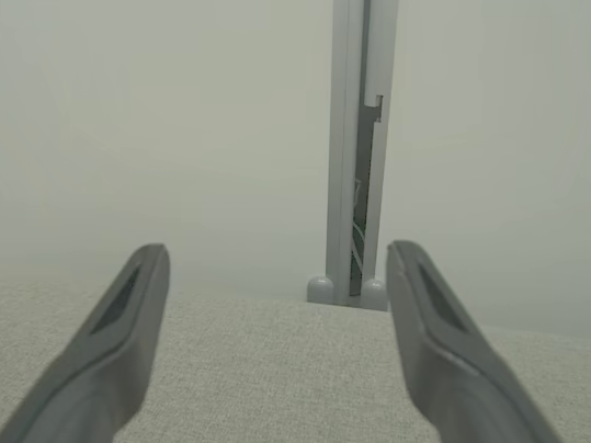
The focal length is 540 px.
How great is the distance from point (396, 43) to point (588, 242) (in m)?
0.343

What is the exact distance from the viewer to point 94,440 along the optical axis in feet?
0.231

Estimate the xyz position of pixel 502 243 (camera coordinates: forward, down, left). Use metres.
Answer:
(0.714, 0.029, -0.267)

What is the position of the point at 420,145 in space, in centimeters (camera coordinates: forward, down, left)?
(69.2, -9.7, -15.7)

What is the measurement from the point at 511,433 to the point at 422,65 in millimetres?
638

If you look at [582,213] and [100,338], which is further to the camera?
[582,213]

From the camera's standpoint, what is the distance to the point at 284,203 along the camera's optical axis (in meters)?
0.755

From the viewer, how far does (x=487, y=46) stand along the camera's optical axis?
631 millimetres

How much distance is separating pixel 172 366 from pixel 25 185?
0.610m

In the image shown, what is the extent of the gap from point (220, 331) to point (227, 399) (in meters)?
0.086

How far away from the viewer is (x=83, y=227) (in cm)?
84.7

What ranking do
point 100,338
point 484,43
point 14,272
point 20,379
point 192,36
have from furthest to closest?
1. point 192,36
2. point 484,43
3. point 14,272
4. point 20,379
5. point 100,338

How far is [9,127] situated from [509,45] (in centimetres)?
71.2

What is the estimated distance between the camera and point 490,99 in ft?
2.138

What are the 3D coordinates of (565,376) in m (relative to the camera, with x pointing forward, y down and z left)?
(0.381, 0.107, -0.185)

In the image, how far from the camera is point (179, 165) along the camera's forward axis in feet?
2.522

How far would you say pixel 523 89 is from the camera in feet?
2.093

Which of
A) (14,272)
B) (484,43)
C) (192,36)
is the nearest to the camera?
(14,272)

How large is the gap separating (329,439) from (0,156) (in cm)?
75.1

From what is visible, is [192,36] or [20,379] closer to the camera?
[20,379]

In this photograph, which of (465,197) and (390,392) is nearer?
(390,392)

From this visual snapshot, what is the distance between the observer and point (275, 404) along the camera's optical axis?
33.6 centimetres

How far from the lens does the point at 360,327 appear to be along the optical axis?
44.4 centimetres
